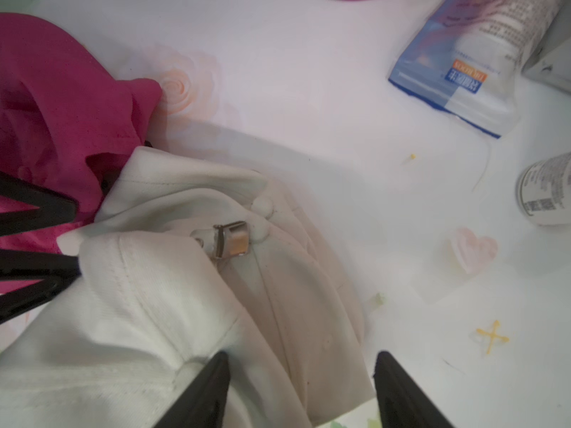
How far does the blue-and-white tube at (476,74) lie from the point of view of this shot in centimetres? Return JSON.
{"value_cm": 16.7}
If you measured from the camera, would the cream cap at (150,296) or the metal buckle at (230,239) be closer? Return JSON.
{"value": "cream cap"}
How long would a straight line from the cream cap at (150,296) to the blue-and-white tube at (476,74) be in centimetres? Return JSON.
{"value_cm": 23.6}
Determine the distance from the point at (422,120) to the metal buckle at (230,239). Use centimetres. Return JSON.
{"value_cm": 17.6}
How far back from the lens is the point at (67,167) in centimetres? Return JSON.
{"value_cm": 15.1}
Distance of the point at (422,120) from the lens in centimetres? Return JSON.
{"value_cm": 19.1}
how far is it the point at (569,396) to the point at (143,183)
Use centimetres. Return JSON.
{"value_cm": 35.2}
